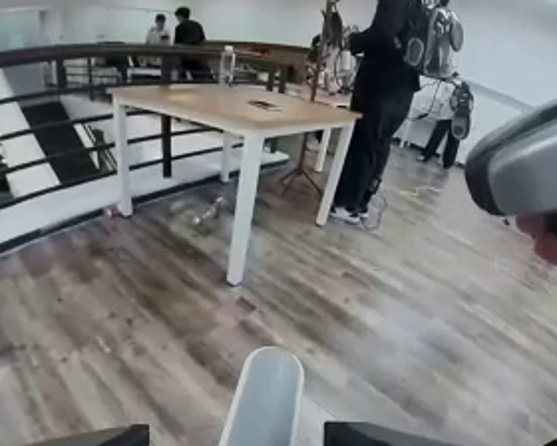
Is the camera more than 1.8 ft away from the spot at pixel (x=341, y=313)? Return a boolean.
Answer: True
Is the camera more than 3 ft away from the spot at pixel (x=132, y=170)? Return a boolean.
Answer: True
Is the camera more than 2 ft away from the spot at pixel (x=307, y=381)? Return a boolean.
Answer: True
Is the camera more than 2 ft away from the spot at pixel (x=253, y=297)? Return a boolean.
Answer: True
Is the camera more than 4.3 ft away from the spot at pixel (x=301, y=90)? Return a boolean.
Answer: True
Is the camera more than 3 ft away from the spot at pixel (x=283, y=220)? Return a boolean.
Answer: True
